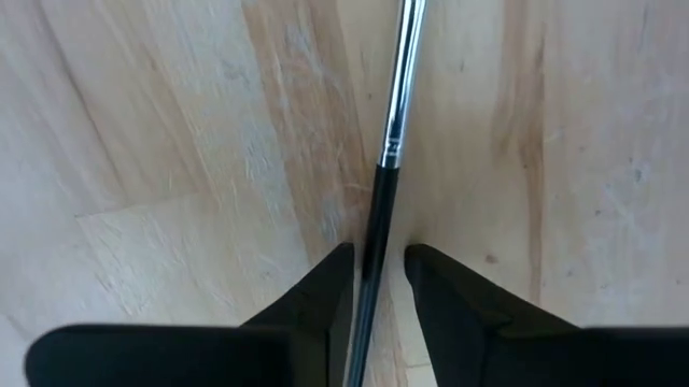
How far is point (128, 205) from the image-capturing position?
0.103m

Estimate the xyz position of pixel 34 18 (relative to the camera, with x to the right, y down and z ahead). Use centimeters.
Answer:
(-7.6, -4.3, 8.4)

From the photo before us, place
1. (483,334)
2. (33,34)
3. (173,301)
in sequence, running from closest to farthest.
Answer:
(483,334) < (33,34) < (173,301)

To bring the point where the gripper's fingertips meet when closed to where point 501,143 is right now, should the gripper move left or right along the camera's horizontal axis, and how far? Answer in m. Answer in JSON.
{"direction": "right", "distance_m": 0.032}

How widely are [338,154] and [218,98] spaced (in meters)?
0.035

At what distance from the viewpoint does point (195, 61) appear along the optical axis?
0.286 feet

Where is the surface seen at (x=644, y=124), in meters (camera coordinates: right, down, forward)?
(0.080, -0.019, 0.092)

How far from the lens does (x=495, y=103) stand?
0.296ft

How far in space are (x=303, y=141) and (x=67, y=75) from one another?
0.063 metres

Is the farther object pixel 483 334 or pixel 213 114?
pixel 213 114

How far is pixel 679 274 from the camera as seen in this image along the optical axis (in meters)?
0.111

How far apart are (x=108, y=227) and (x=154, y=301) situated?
0.029 meters

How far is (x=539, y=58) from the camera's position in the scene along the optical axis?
0.282 ft

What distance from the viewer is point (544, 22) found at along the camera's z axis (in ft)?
0.272

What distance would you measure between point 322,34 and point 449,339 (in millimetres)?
77

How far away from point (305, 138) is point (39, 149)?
7.5 centimetres

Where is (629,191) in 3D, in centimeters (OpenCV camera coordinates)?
(8.2, -0.1, 9.9)

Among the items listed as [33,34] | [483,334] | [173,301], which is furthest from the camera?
[173,301]

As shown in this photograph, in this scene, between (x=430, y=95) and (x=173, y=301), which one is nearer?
(x=430, y=95)

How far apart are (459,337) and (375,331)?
0.180ft

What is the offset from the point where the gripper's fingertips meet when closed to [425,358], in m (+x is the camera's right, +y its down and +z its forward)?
(0.018, 0.041, 0.017)

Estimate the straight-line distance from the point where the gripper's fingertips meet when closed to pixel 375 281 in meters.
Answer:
0.009

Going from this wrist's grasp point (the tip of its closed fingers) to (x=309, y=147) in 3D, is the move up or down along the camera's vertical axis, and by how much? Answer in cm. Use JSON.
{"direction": "up", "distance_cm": 3.1}

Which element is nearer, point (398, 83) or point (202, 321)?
point (398, 83)

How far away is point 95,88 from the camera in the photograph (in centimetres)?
9.0

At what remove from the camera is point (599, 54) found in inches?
3.36

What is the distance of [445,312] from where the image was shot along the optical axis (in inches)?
3.04
